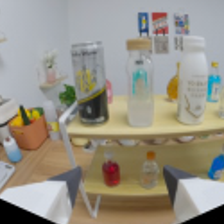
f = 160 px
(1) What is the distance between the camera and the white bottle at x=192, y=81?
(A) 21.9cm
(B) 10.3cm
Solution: (A) 21.9cm
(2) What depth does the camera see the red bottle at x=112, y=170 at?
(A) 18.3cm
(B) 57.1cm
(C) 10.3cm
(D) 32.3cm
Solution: (D) 32.3cm
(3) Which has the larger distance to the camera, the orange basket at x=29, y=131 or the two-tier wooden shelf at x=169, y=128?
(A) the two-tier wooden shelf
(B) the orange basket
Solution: (B) the orange basket
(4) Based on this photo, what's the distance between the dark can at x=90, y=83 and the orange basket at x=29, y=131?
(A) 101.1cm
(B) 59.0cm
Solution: (B) 59.0cm
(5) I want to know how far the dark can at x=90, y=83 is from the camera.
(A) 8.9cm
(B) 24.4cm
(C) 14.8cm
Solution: (B) 24.4cm
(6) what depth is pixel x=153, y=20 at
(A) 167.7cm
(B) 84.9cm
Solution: (A) 167.7cm
